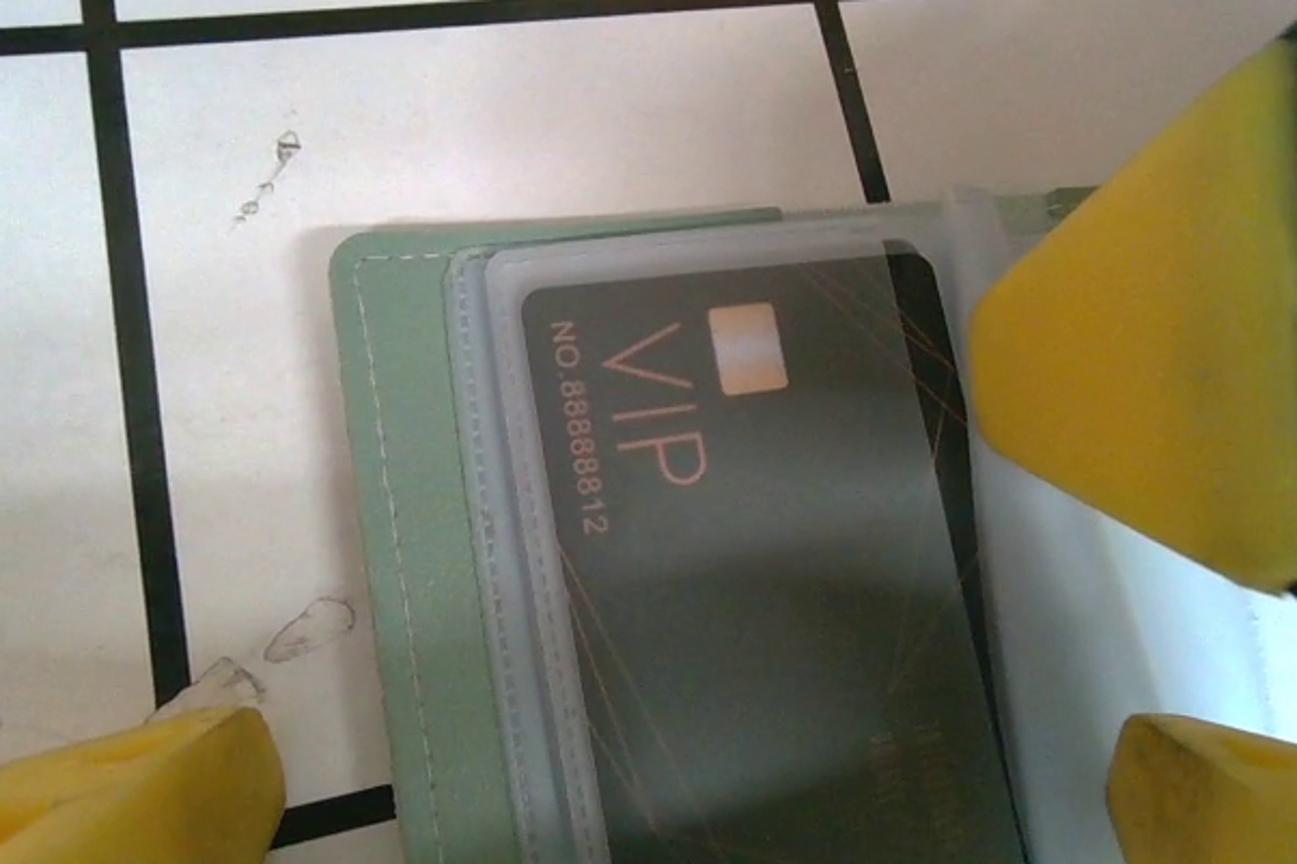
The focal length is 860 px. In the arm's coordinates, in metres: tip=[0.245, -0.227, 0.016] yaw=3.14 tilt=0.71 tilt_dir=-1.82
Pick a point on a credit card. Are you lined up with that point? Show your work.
Credit card: pixel (804, 789)
Going straight down, the gripper lands at: (691, 754)
Offset right in the picture ≈ 0.013 m
Offset up in the picture ≈ -0.004 m
Picture right, in the arm's axes = (cos(yaw), sin(yaw)) = (cos(3.14), sin(3.14)) = (-1.000, 0.002)
Picture up, in the arm's axes = (-sin(yaw), cos(yaw)) = (-0.002, -1.000)
Move = offset right · picture right + offset up · picture up = 0.013 · (-1.000, 0.002) + (-0.004) · (-0.002, -1.000) = (-0.013, 0.004) m
Goal = tip + move = (0.245, -0.227) + (-0.013, 0.004) = (0.232, -0.223) m
Length of the move = √((-0.013)² + 0.004²) = 0.014 m
Lined up (within 0.02 m)? 0.014 < 0.02, so yes
